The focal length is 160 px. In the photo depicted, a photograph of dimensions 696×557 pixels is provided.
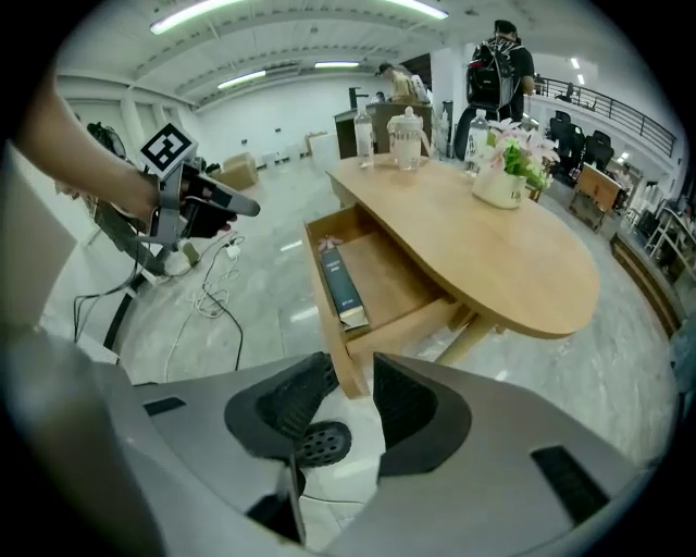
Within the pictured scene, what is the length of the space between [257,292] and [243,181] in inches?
122.26

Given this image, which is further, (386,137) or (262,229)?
(262,229)

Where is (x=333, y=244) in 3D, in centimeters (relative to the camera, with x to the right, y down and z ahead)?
(-3.6, -7.4, 41.3)

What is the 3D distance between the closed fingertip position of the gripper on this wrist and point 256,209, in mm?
221

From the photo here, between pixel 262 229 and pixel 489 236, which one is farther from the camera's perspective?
pixel 262 229

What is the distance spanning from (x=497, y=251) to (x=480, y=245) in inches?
1.08

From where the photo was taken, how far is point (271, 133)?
3.913 m

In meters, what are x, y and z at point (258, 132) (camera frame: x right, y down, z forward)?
(-2.727, -4.323, 3.723)

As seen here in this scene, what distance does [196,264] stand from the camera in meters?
1.066

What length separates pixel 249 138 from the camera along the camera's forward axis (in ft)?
12.284

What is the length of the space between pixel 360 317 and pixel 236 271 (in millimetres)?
1008

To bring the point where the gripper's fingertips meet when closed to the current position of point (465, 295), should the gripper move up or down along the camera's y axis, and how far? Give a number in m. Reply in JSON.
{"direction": "up", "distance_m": 0.029}

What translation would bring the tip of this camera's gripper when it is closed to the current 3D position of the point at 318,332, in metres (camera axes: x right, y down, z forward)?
(-0.108, 0.180, 0.511)

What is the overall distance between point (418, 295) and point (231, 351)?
30.08 inches

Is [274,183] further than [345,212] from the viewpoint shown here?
Yes

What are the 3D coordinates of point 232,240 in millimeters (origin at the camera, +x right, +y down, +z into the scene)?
(-928, -260, 1153)

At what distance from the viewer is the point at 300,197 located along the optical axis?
1700 mm

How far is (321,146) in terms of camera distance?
2.270 metres

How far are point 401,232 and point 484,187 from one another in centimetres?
25.1

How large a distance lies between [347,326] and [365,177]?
1.411 feet

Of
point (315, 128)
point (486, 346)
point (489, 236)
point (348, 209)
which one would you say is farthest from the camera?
point (315, 128)

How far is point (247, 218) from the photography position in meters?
1.534

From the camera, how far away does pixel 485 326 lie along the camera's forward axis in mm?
198

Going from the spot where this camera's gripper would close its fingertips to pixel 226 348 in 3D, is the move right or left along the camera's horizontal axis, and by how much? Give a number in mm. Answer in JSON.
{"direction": "left", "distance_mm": 529}

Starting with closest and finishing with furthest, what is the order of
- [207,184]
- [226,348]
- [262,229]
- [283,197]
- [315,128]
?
[207,184], [226,348], [262,229], [283,197], [315,128]

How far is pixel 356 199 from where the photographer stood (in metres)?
0.373

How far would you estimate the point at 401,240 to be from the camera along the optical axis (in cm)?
22.8
